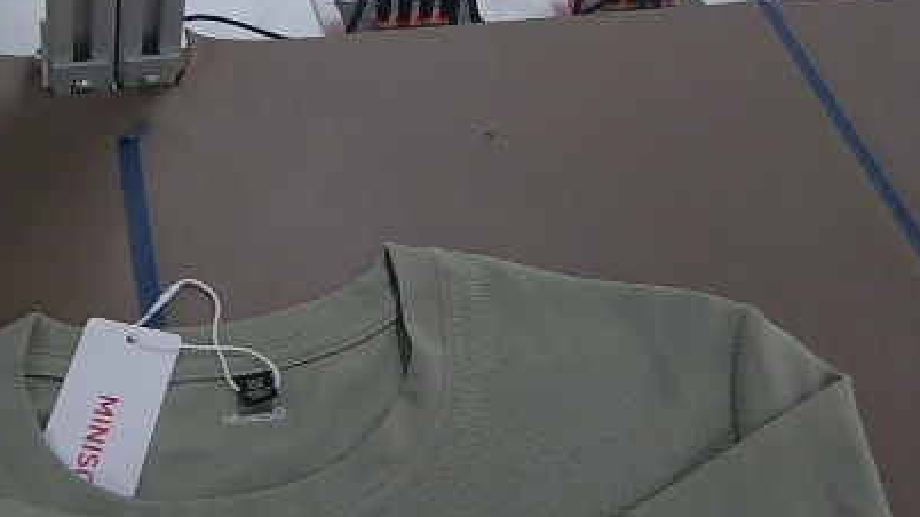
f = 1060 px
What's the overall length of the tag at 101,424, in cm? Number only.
6

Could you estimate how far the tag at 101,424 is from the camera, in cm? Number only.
42

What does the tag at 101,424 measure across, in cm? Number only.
4

